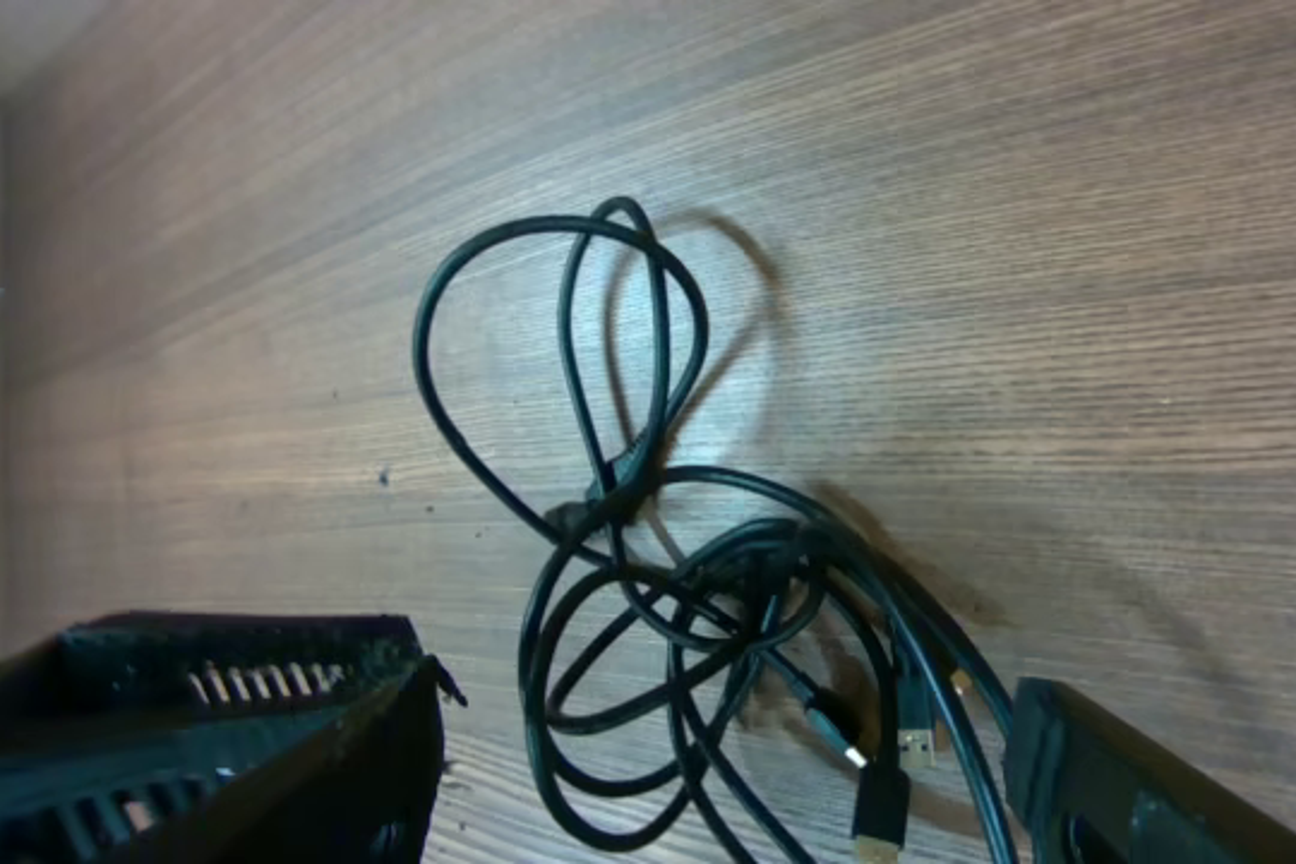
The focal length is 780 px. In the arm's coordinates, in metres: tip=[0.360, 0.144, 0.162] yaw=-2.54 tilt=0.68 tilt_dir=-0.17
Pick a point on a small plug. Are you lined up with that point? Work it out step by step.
Small plug: at (879, 819)
Going straight down, the gripper lands at: (1016, 554)
Offset right in the picture ≈ -0.036 m
Offset up in the picture ≈ -0.083 m
Picture right, in the arm's axes = (cos(yaw), sin(yaw)) = (cos(-2.54), sin(-2.54)) = (-0.824, -0.566)
Picture up, in the arm's axes = (-sin(yaw), cos(yaw)) = (0.566, -0.824)
Move = offset right × picture right + offset up × picture up = -0.036 × (-0.824, -0.566) + (-0.083) × (0.566, -0.824) = (-0.017, 0.089) m
Target = tip + move = (0.360, 0.144) + (-0.017, 0.089) = (0.343, 0.233) m
Length of the move = √((-0.017)² + 0.089²) = 0.091 m
Lined up (within 0.02 m)? 0.091 ≥ 0.02, so no
